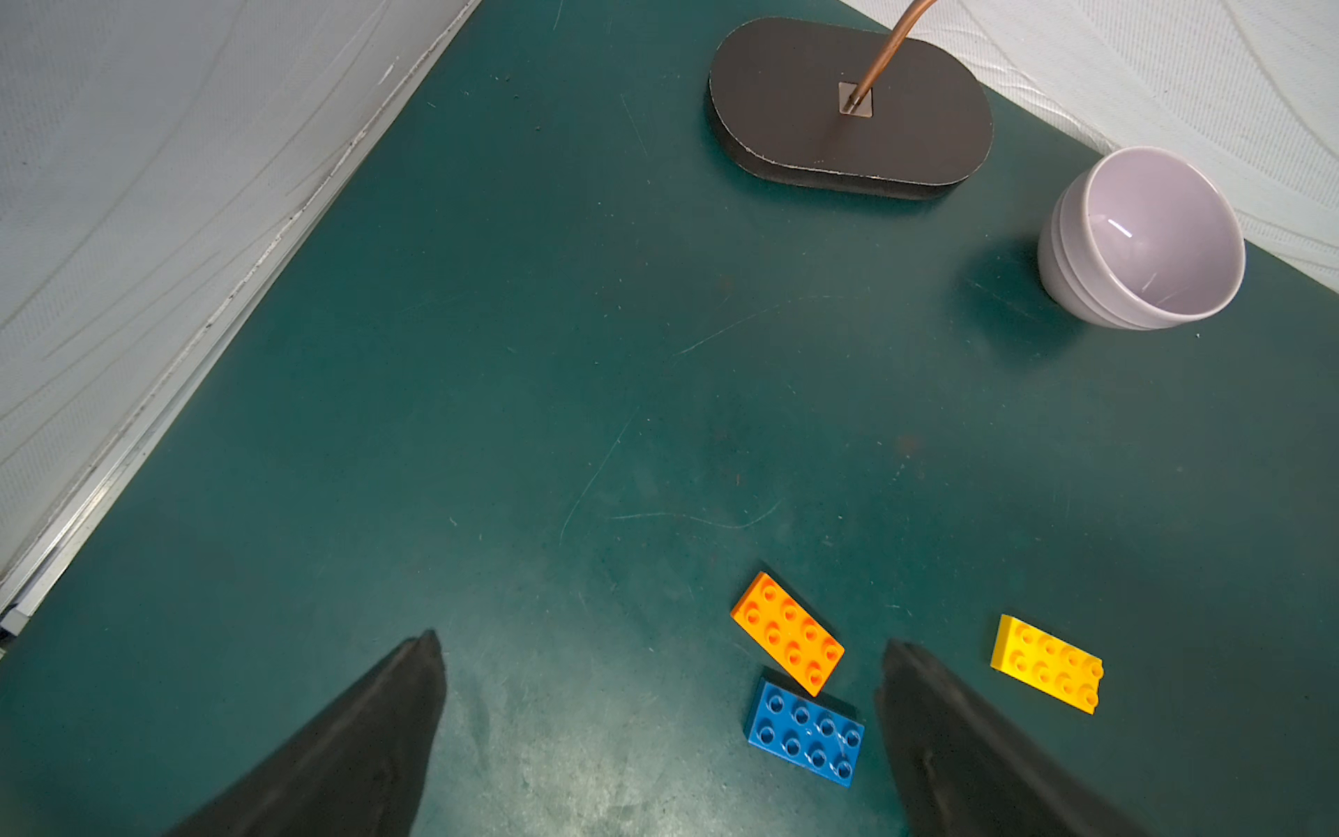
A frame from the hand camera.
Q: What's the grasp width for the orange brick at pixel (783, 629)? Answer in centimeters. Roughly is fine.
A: 3 centimeters
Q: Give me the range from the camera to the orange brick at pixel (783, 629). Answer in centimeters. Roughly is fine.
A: 28 centimeters
